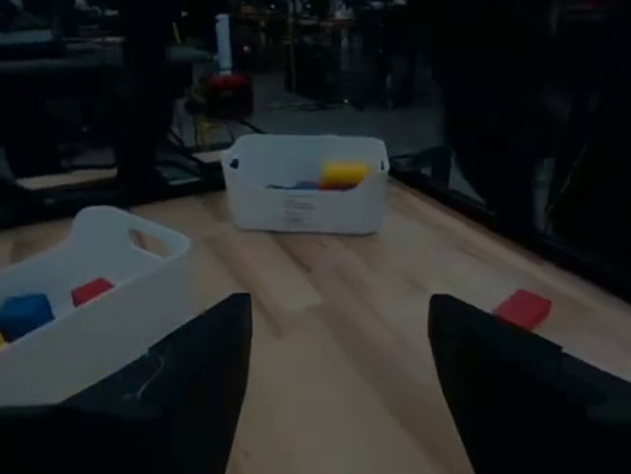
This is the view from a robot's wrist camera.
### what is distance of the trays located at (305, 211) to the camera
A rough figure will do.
536 mm

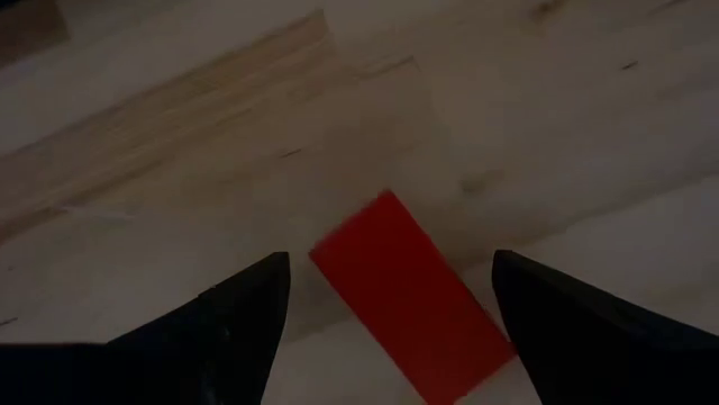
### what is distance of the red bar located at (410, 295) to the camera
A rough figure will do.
100 mm

